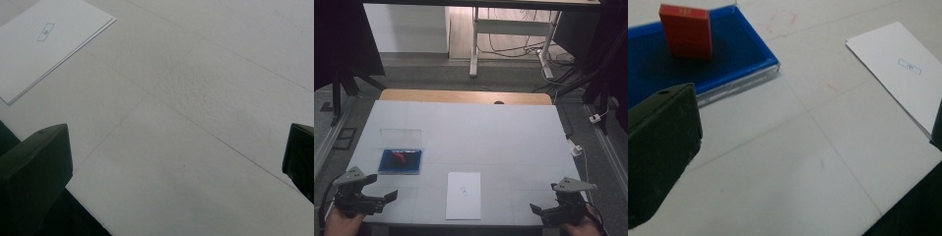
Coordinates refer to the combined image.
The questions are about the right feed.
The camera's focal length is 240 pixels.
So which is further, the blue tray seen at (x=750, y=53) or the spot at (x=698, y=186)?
blue tray seen at (x=750, y=53)
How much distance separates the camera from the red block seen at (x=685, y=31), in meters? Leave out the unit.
0.181
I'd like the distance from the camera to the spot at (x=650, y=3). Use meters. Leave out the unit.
0.247
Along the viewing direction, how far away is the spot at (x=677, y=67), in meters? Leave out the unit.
0.199
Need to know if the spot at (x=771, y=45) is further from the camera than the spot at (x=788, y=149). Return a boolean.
True
